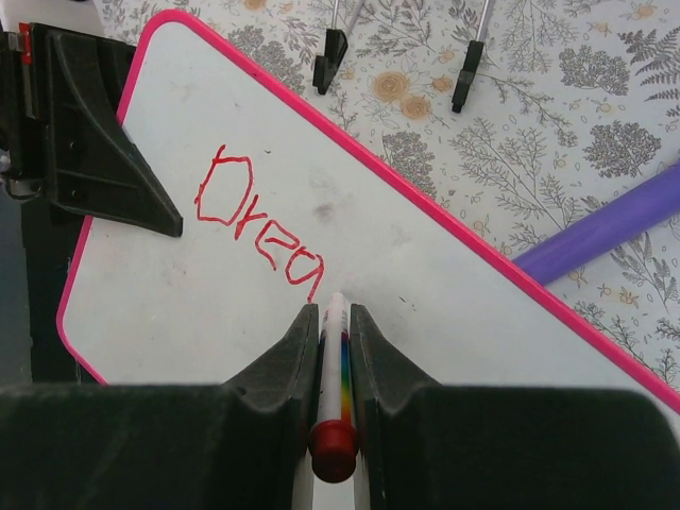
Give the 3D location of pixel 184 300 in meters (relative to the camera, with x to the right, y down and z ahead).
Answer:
(-0.096, 0.025, 0.257)

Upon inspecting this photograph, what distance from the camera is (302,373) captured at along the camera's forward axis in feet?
0.289

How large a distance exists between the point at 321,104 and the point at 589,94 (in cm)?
26.8

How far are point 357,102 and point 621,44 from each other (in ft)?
0.872

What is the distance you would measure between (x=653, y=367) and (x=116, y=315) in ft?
1.299

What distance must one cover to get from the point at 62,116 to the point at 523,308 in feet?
0.863

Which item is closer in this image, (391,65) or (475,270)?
(475,270)

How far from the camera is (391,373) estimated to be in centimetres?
8.8

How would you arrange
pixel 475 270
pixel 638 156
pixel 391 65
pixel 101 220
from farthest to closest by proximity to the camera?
pixel 391 65 > pixel 638 156 > pixel 101 220 > pixel 475 270

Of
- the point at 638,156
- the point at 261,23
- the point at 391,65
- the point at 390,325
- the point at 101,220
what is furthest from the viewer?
the point at 261,23

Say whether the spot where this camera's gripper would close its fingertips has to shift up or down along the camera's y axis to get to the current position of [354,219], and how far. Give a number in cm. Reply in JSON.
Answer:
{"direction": "up", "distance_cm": 3.8}

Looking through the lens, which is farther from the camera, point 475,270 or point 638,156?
point 638,156

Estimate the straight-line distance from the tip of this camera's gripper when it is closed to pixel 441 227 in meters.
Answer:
0.067

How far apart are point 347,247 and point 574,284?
23.8 centimetres

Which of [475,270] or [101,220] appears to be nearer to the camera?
[475,270]

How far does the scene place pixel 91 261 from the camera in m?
0.286

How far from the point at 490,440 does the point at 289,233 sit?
191mm

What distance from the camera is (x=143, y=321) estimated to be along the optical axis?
0.905 feet

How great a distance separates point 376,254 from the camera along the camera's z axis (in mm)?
199

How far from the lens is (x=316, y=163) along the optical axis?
201mm

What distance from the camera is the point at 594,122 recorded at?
387 mm

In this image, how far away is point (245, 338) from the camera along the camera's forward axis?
0.798ft

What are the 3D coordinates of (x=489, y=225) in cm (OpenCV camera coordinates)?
(13.4, -3.1, 37.6)

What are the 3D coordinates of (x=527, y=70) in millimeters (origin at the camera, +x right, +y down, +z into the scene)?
(190, -192, 420)

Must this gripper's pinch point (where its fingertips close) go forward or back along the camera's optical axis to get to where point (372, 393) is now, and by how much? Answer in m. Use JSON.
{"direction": "back", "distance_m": 0.074}

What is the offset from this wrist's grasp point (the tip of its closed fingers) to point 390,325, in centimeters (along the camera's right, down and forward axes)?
(2.6, 1.3, 5.5)

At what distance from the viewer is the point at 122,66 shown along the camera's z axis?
0.248 metres
